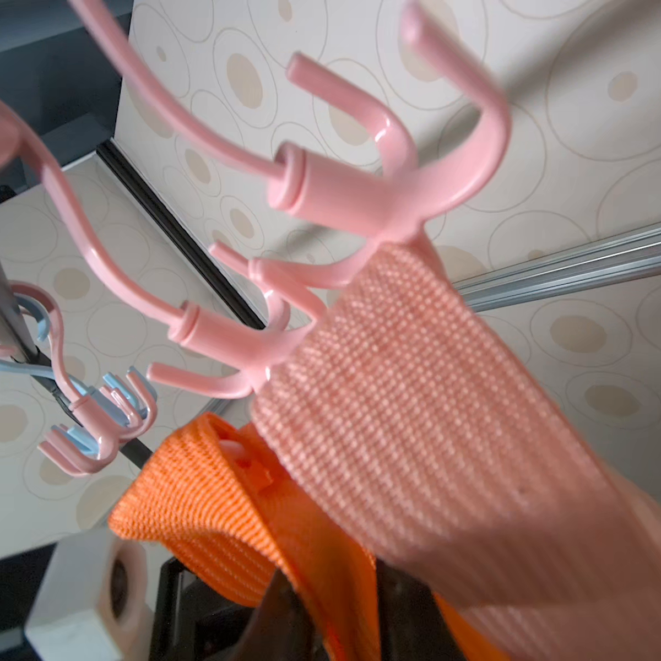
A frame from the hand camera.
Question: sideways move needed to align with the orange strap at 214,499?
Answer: Left by 1.1 inches

